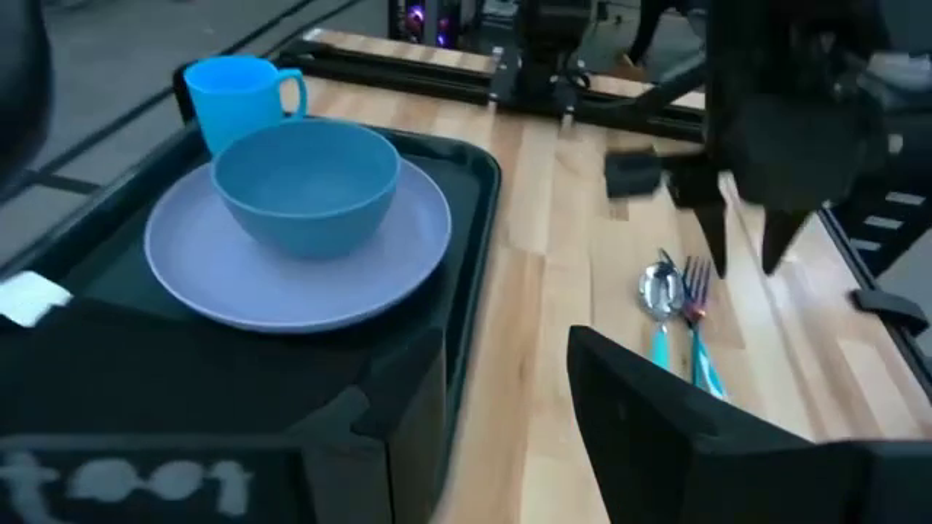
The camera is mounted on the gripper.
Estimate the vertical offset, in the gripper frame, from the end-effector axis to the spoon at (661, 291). down: 10.3 cm
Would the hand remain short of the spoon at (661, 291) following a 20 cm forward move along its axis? yep
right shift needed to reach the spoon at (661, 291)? yep
